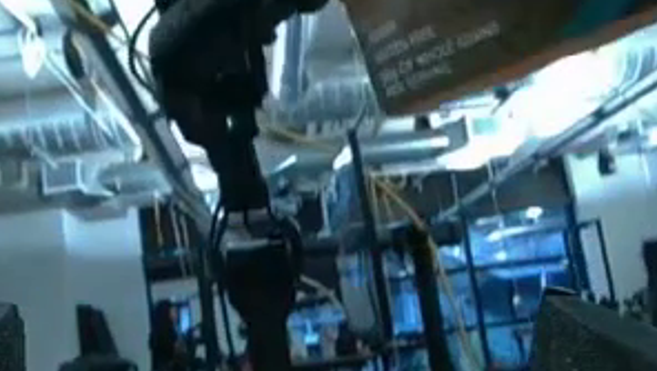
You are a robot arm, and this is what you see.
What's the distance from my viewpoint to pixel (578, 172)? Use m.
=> 5.547 m
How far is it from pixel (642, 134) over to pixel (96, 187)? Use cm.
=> 404.8 cm
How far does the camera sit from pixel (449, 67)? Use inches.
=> 14.5 in
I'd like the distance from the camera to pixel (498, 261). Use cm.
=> 537.2 cm
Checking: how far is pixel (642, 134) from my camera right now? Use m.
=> 5.616 m
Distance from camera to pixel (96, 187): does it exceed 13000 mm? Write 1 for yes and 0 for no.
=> 0
